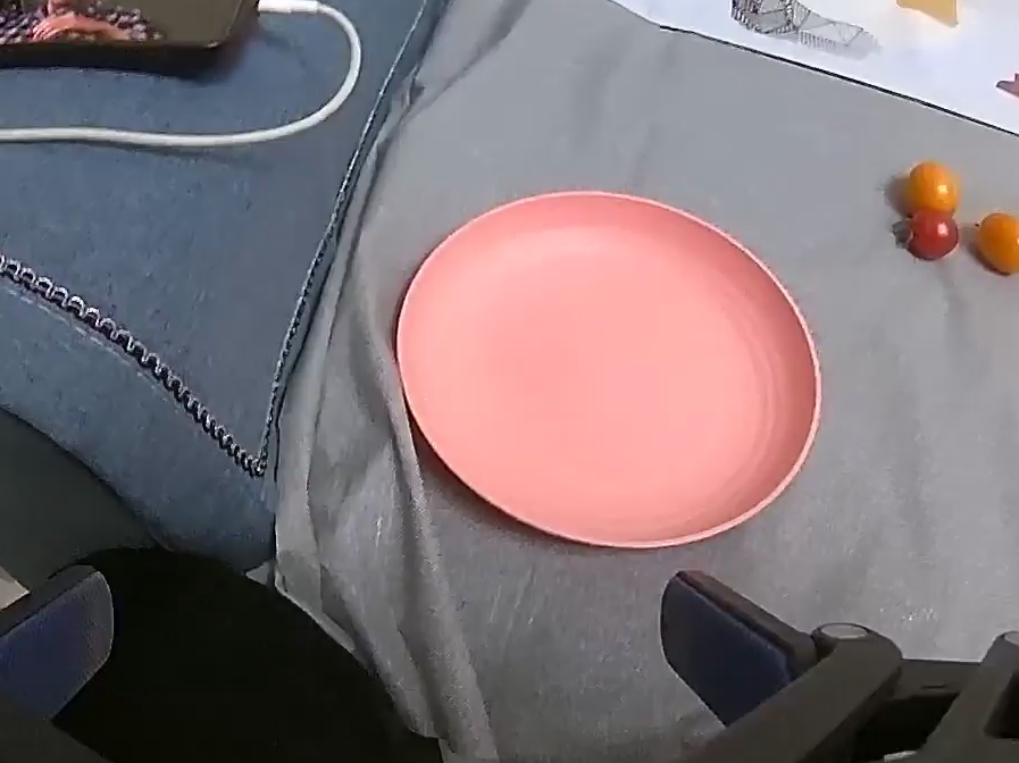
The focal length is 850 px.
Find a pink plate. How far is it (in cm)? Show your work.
Location: (609, 369)
Opposite edges: (413, 279), (804, 460)
Apparent size = √((804 - 413)² + (460 - 279)²) = 431 px
True size ≈ 20.1 cm
Depth = focal length · true size / apparent size = 850 · 20.1 / 431 = 39.6 cm
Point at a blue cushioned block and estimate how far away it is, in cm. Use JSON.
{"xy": [143, 204], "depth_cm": 27.7}
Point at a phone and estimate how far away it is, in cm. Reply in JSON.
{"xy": [75, 11], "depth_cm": 30.0}
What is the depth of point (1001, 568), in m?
0.328
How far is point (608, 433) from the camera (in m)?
0.376
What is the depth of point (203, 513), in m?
0.294
